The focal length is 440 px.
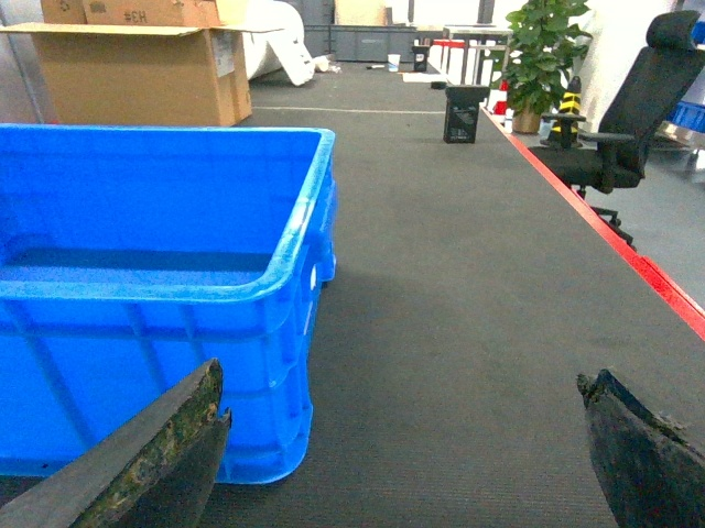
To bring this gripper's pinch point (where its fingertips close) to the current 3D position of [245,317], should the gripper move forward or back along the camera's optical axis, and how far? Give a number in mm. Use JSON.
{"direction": "forward", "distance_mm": 124}

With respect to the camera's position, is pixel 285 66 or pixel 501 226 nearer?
pixel 501 226

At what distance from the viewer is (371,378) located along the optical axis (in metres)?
0.39

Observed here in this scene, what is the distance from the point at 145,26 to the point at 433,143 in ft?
2.53

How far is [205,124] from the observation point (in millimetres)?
1182

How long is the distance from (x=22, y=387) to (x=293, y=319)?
0.522ft

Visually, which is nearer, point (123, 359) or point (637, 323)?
point (123, 359)

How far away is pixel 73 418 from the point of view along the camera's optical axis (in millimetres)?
262

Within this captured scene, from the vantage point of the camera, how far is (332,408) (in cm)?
36.4

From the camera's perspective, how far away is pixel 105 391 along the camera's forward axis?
9.93 inches

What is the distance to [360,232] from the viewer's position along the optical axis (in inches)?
25.94

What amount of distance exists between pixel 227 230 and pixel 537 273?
15.39 inches

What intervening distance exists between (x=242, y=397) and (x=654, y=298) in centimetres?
48.3

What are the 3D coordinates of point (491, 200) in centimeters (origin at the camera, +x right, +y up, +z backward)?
(23.4, 12.8, -77.9)

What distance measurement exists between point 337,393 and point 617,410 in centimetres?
30.7

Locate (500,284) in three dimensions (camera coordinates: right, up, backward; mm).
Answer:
(171, -14, -535)

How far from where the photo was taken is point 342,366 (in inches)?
15.95

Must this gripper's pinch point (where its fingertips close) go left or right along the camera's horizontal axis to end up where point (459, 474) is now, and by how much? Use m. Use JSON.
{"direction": "right", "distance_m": 0.063}

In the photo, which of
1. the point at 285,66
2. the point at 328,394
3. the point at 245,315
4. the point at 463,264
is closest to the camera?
the point at 245,315

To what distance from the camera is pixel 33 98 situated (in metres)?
1.27

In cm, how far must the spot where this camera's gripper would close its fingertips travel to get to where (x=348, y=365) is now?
31.2

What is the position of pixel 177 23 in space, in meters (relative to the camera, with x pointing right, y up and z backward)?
(-0.444, 0.613, -1.080)

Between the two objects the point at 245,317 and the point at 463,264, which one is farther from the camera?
the point at 463,264

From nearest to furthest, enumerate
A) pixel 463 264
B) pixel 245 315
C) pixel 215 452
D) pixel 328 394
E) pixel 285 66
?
pixel 215 452
pixel 245 315
pixel 328 394
pixel 463 264
pixel 285 66

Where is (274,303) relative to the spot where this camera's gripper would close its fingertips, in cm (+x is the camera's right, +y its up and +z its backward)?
(-5.3, 0.7, -13.0)

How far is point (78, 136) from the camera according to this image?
0.49m

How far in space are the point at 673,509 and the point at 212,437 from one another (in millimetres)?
88
